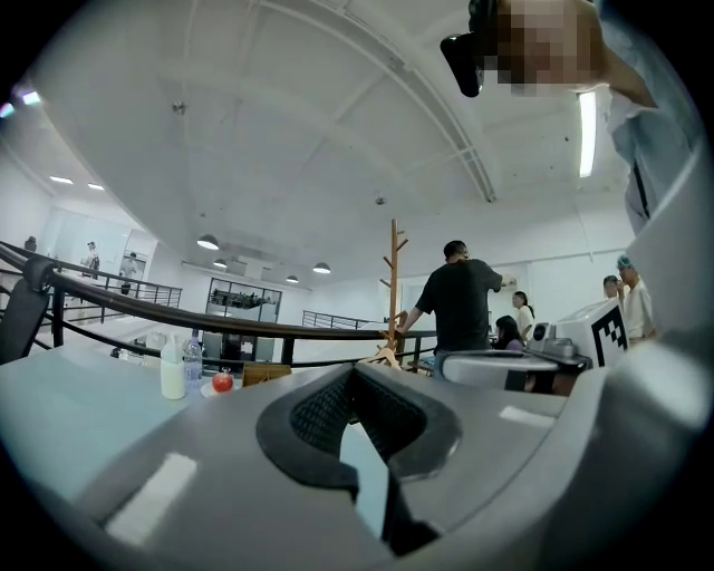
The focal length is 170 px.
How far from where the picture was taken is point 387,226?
4713mm

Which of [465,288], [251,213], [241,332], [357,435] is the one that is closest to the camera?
[357,435]

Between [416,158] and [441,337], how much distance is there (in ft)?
9.487

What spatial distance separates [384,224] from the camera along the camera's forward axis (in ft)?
15.294

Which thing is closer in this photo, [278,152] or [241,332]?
[241,332]

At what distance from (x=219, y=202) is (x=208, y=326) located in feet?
16.168

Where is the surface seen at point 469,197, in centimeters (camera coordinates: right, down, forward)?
(246.7, -182.1, 305.7)

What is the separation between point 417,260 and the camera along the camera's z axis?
3947 millimetres

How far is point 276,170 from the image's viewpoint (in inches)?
117.40

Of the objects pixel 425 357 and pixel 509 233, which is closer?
pixel 425 357

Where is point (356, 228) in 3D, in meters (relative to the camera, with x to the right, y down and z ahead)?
(0.012, -1.594, 4.909)

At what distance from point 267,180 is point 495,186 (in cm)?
469.9

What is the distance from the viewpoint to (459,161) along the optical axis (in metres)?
2.246

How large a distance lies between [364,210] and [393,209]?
2.415ft

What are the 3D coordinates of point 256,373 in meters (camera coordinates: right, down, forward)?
(-0.410, 0.378, 0.582)

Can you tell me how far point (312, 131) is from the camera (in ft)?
7.038

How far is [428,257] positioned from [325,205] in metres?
2.869

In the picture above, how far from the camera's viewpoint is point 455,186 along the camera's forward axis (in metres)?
2.850

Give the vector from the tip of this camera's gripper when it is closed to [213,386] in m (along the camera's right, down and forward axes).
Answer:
(-0.590, 0.378, 0.389)

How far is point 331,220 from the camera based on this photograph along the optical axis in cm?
464.7

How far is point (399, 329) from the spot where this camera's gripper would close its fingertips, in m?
1.450

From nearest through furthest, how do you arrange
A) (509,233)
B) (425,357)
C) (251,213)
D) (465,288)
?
(465,288) → (425,357) → (509,233) → (251,213)

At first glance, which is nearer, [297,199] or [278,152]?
[278,152]

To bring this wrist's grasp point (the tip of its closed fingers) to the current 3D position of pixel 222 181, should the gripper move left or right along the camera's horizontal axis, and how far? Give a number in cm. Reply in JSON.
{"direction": "left", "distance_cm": 315.3}

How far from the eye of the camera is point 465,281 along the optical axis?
3.392 feet

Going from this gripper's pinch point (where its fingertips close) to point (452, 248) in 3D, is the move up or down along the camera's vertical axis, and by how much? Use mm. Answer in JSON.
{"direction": "up", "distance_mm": 322}

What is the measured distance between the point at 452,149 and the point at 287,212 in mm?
4172
